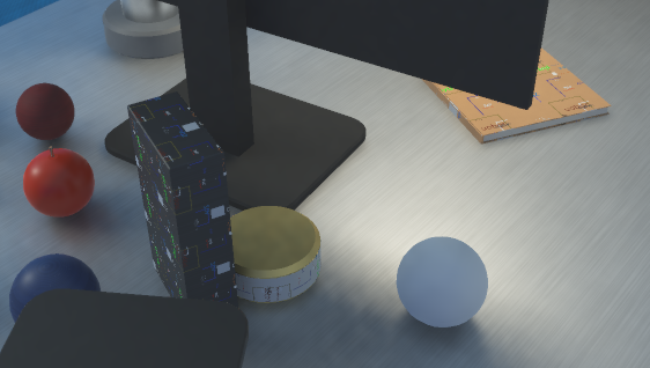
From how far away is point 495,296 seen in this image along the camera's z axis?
68.1cm

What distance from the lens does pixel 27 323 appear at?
0.446m

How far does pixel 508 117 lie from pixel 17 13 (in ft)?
2.924

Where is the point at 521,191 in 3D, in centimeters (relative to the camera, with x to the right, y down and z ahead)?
(17.5, 0.7, 78.4)

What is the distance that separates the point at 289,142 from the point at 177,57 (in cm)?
23.0

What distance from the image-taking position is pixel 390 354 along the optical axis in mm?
634

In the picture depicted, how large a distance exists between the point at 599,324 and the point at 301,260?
0.746 feet

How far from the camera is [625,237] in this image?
73.5cm

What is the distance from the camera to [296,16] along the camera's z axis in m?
0.714

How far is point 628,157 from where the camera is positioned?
2.701ft

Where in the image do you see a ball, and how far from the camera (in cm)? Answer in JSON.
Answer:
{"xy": [442, 281], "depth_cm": 61.4}

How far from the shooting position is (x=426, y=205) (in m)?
0.769

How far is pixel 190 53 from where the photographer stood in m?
0.770

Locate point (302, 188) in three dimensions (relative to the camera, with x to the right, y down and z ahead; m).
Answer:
(-0.020, 0.004, 0.773)
